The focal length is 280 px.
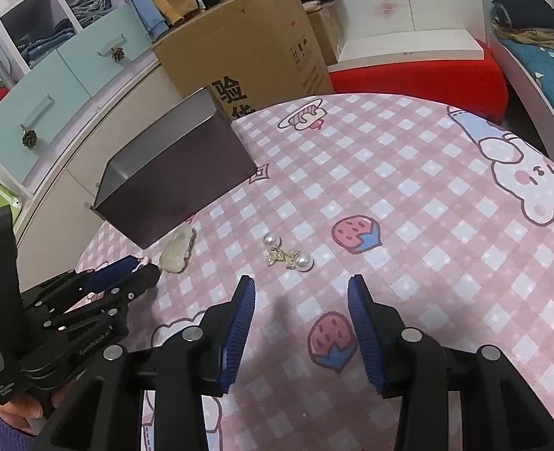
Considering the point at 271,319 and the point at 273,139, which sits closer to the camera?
the point at 271,319

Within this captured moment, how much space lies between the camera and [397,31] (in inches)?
40.27

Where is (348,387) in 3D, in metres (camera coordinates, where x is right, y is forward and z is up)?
(0.034, 0.118, -0.082)

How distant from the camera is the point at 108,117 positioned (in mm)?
698

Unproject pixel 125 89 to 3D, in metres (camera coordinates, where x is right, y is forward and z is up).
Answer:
(-0.516, 0.738, 0.440)

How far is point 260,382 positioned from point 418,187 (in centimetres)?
15.6

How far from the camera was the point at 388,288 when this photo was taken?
0.454ft

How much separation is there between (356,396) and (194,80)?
99.0 cm

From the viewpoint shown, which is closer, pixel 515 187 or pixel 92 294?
pixel 515 187

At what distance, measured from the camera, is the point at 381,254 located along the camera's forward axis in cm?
15.1

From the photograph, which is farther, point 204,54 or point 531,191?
point 204,54

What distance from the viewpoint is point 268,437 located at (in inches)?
4.60

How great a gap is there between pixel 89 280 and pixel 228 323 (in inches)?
7.33

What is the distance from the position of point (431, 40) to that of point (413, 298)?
1267 mm

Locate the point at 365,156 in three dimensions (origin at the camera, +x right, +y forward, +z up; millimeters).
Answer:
(67, 199, 52)

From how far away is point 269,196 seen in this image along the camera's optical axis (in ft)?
0.720

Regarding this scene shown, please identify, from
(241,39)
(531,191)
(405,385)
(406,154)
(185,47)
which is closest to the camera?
(405,385)

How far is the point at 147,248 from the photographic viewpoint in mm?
256

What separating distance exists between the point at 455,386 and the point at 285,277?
0.123 meters

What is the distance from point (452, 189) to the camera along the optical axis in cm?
15.1

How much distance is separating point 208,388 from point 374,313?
0.198ft

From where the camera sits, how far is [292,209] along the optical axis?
0.660 ft

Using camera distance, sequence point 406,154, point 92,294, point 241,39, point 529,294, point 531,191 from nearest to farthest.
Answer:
point 529,294
point 531,191
point 406,154
point 92,294
point 241,39
